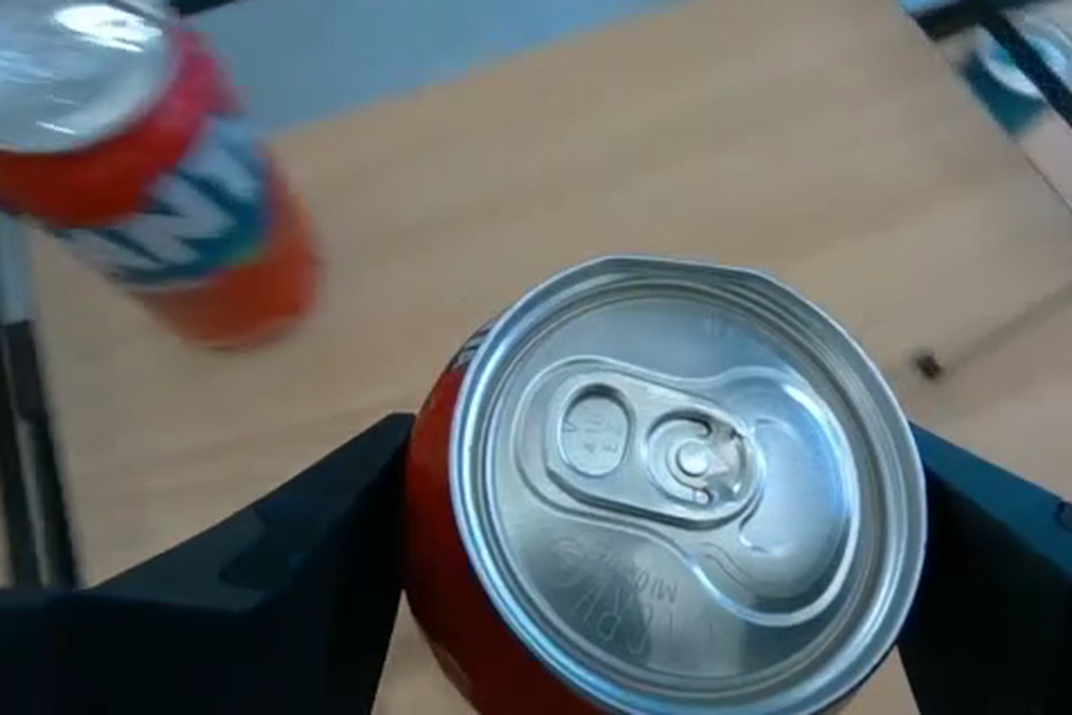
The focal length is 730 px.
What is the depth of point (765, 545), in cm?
8.2
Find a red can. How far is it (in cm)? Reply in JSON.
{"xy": [664, 502], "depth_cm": 8.1}
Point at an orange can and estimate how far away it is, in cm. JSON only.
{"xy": [124, 154], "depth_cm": 17.2}
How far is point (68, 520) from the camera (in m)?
0.258
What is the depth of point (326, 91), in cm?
149.6
